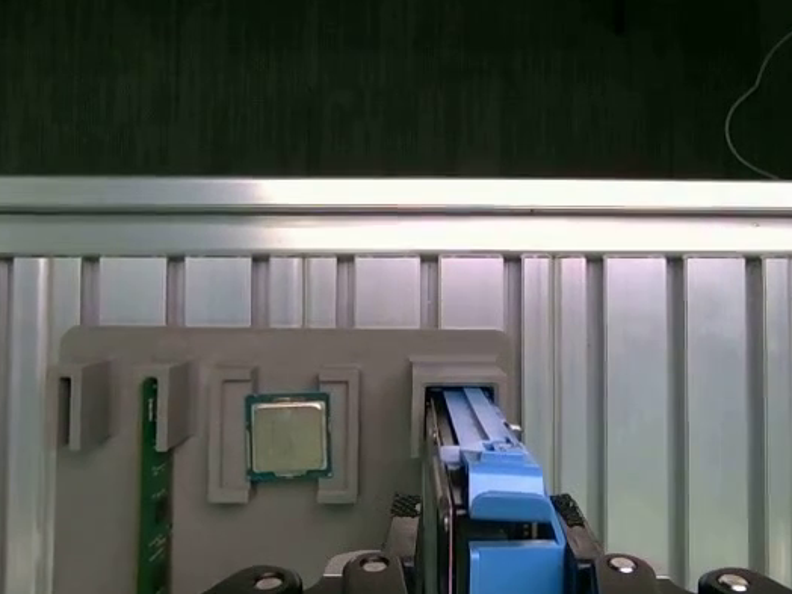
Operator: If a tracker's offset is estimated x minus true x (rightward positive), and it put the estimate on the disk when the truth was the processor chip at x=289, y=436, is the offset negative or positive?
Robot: positive
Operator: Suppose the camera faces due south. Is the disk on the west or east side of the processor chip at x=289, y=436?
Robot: west
